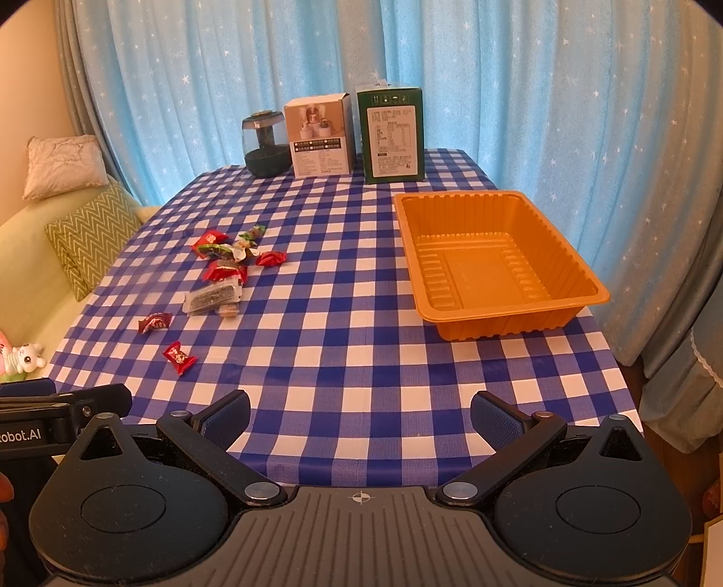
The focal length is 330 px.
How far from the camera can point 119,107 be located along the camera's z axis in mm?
1021

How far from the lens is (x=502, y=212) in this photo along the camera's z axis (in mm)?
493

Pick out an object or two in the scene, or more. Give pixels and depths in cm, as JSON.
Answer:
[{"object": "empty orange tray", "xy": [493, 262], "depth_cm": 45.6}]

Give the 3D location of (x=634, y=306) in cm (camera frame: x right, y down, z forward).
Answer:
(105.5, -2.4, 98.5)

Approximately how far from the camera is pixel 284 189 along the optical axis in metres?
0.716

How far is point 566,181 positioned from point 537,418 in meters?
1.006

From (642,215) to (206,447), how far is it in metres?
1.295

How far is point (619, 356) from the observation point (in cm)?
111.1

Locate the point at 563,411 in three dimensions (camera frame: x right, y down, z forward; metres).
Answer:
(0.198, 0.095, 0.276)

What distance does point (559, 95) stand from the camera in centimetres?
65.5

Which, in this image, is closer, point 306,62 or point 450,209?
point 450,209

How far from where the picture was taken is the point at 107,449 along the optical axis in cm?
6.5

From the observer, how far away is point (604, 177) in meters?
0.762

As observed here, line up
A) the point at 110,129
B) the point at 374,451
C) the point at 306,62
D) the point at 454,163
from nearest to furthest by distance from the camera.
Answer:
the point at 374,451, the point at 454,163, the point at 306,62, the point at 110,129

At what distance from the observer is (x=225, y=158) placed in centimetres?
114.1

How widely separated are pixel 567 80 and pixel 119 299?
3.751 ft

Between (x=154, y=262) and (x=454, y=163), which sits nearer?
(x=154, y=262)

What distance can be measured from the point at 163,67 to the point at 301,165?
873mm
